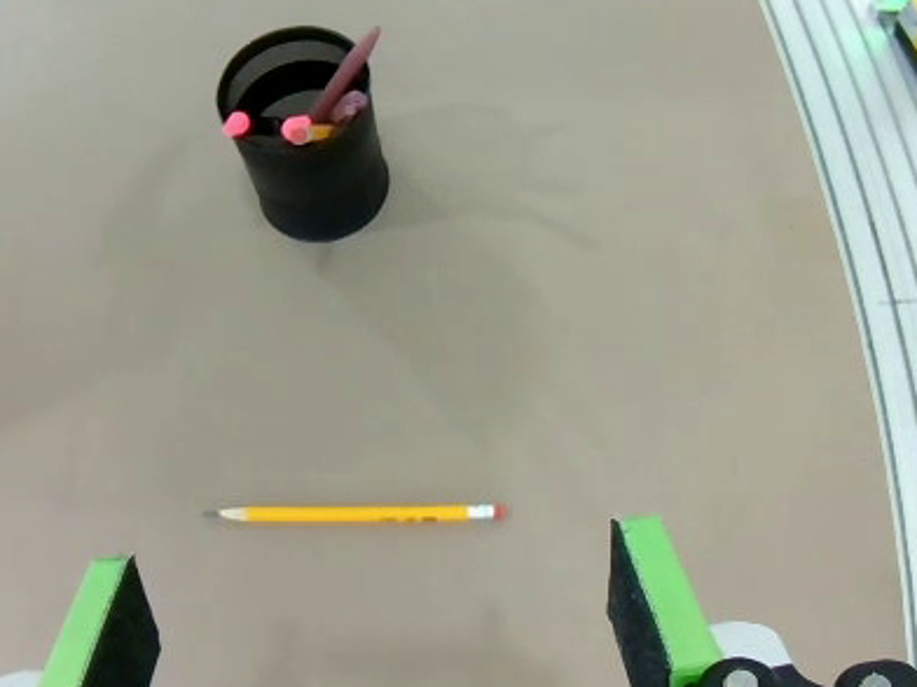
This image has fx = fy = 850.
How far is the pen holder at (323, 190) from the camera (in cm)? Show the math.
Physical size ≈ 12.4 cm
Edges: (267, 36), (356, 229)
Size in pixels = √((356 − 267)² + (229 − 36)²) = 213 px
Distance from the camera = focal length × physical size / size in pixels = 850 × 12.4 / 213 = 49.5 cm
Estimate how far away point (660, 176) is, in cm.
49.9
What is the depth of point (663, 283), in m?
0.47
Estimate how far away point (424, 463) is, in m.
0.45
